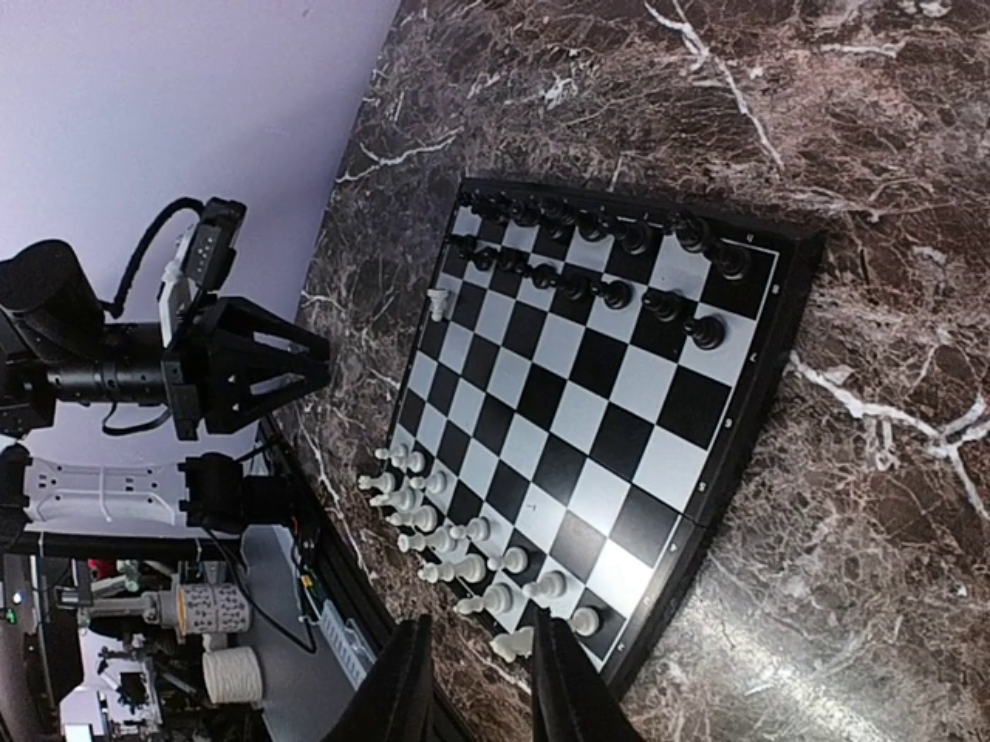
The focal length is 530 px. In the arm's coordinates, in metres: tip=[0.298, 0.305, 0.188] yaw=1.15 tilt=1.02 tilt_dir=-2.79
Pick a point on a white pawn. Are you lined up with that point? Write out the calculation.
White pawn: at (514, 560)
Going straight down, the gripper lands at: (778, 538)
Error right in the image ≈ -0.152 m
Error up in the image ≈ -0.015 m
Image right, in the arm's axes = (cos(yaw), sin(yaw)) = (cos(1.15), sin(1.15)) = (0.408, 0.913)
Image up, in the arm's axes = (-sin(yaw), cos(yaw)) = (-0.913, 0.408)
Move = error right · image right + error up · image up = -0.152 · (0.408, 0.913) + (-0.015) · (-0.913, 0.408) = (-0.048, -0.145) m
New position = tip + move = (0.298, 0.305) + (-0.048, -0.145) = (0.250, 0.160) m
Length of the move = √((-0.048)² + (-0.145)²) = 0.153 m
Lined up (within 0.02 m)? 0.153 ≥ 0.02, so no
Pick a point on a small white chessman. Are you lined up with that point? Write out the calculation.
Small white chessman: at (497, 599)
Going straight down, the gripper lands at: (778, 538)
Error right in the image ≈ -0.167 m
Error up in the image ≈ -0.042 m
Image right, in the arm's axes = (cos(yaw), sin(yaw)) = (cos(1.15), sin(1.15)) = (0.408, 0.913)
Image up, in the arm's axes = (-sin(yaw), cos(yaw)) = (-0.913, 0.408)
Move = error right · image right + error up · image up = -0.167 · (0.408, 0.913) + (-0.042) · (-0.913, 0.408) = (-0.030, -0.170) m
New position = tip + move = (0.298, 0.305) + (-0.030, -0.170) = (0.268, 0.135) m
Length of the move = √((-0.030)² + (-0.170)²) = 0.173 m
Lined up (within 0.02 m)? 0.173 ≥ 0.02, so no
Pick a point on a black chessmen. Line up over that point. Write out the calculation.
Black chessmen: at (706, 331)
Going straight down, the gripper lands at: (778, 538)
Error right in the image ≈ -0.019 m
Error up in the image ≈ 0.094 m
Image right, in the arm's axes = (cos(yaw), sin(yaw)) = (cos(1.15), sin(1.15)) = (0.408, 0.913)
Image up, in the arm's axes = (-sin(yaw), cos(yaw)) = (-0.913, 0.408)
Move = error right · image right + error up · image up = -0.019 · (0.408, 0.913) + 0.094 · (-0.913, 0.408) = (-0.094, 0.021) m
New position = tip + move = (0.298, 0.305) + (-0.094, 0.021) = (0.204, 0.326) m
Length of the move = √((-0.094)² + 0.021²) = 0.096 m
Already lined up (within 0.02 m)? 0.096 ≥ 0.02, so no
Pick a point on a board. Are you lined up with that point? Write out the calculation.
Board: at (579, 425)
Going straight down, the gripper lands at: (778, 538)
Error right in the image ≈ -0.104 m
Error up in the image ≈ 0.062 m
Image right, in the arm's axes = (cos(yaw), sin(yaw)) = (cos(1.15), sin(1.15)) = (0.408, 0.913)
Image up, in the arm's axes = (-sin(yaw), cos(yaw)) = (-0.913, 0.408)
Move = error right · image right + error up · image up = -0.104 · (0.408, 0.913) + 0.062 · (-0.913, 0.408) = (-0.099, -0.070) m
New position = tip + move = (0.298, 0.305) + (-0.099, -0.070) = (0.199, 0.235) m
Length of the move = √((-0.099)² + (-0.070)²) = 0.121 m
Lined up (within 0.02 m)? 0.121 ≥ 0.02, so no
